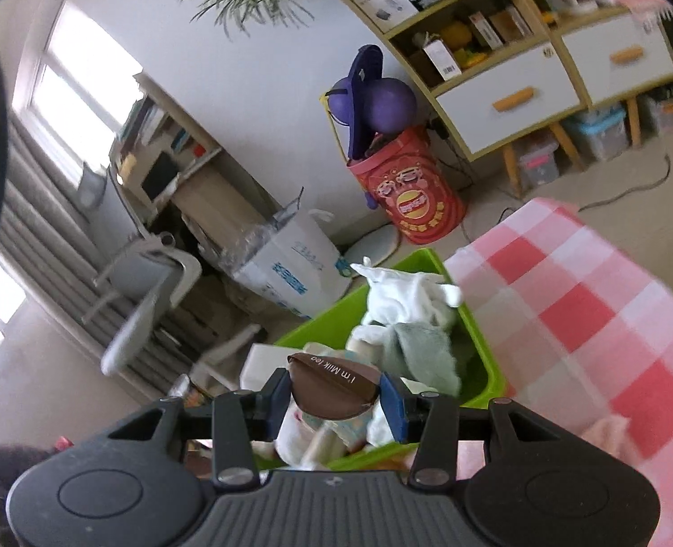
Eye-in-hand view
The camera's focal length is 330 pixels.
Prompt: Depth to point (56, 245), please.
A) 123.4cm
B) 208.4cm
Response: A

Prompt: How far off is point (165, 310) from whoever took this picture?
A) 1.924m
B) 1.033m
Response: B

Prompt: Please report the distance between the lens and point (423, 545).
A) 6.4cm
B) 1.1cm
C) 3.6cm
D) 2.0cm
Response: C

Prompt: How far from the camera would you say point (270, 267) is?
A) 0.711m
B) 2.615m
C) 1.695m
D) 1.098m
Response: D

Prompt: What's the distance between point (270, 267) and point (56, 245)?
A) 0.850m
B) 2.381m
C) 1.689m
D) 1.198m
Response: D

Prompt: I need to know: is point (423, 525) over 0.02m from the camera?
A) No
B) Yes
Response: B

